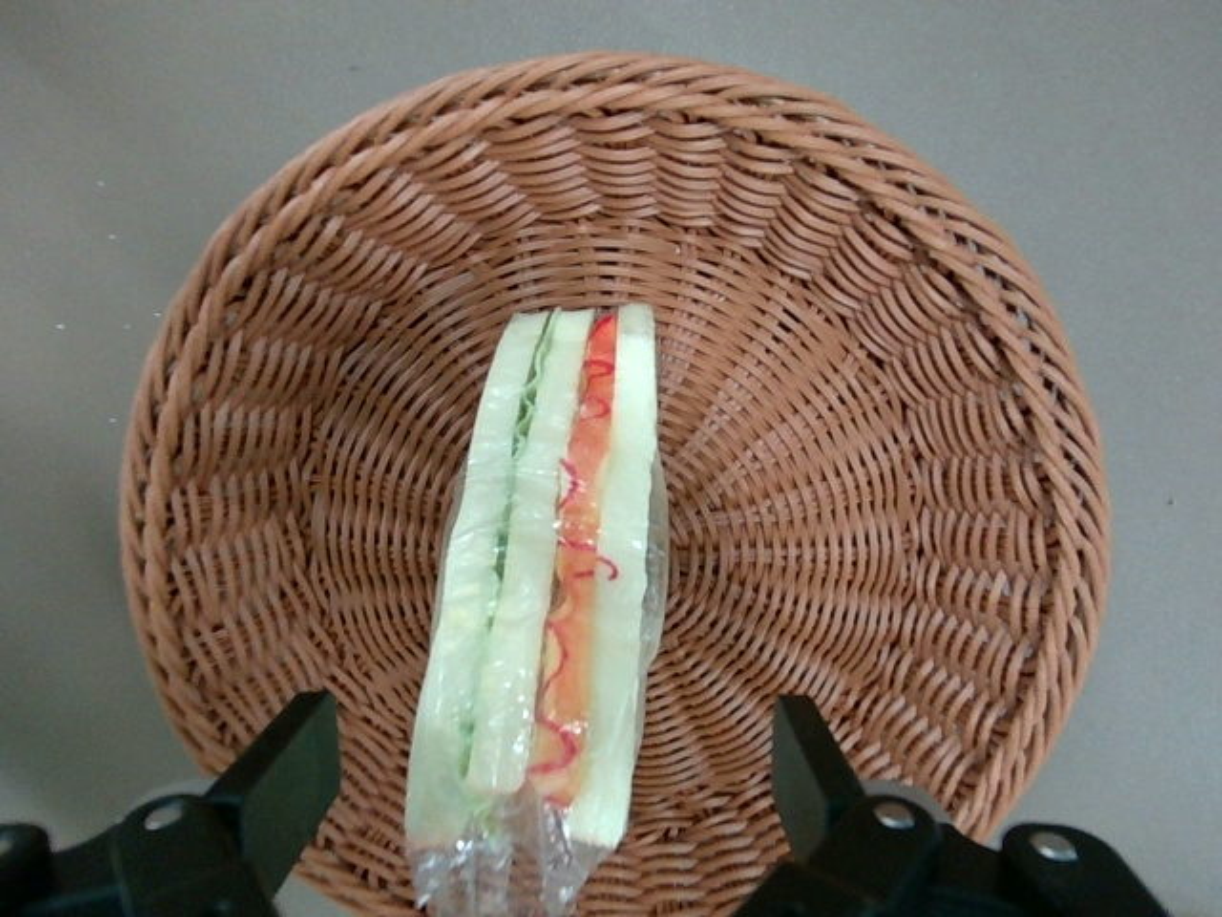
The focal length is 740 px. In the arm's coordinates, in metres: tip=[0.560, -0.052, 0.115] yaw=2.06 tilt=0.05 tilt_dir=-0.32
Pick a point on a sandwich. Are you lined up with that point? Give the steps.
Sandwich: at (547, 614)
Going straight down, the gripper lands at: (561, 705)
Gap right in the picture ≈ -0.004 m
Gap up in the picture ≈ 0.017 m
Picture right, in the arm's axes = (cos(yaw), sin(yaw)) = (cos(2.06), sin(2.06)) = (-0.470, 0.883)
Picture up, in the arm's axes = (-sin(yaw), cos(yaw)) = (-0.883, -0.470)
Move = gap right × picture right + gap up × picture up = -0.004 × (-0.470, 0.883) + 0.017 × (-0.883, -0.470) = (-0.013, -0.012) m
Target = tip + move = (0.560, -0.052) + (-0.013, -0.012) = (0.547, -0.064) m
Distance to move = √((-0.013)² + (-0.012)²) = 0.018 m
Lined up (within 0.02 m)? 0.018 < 0.02, so yes
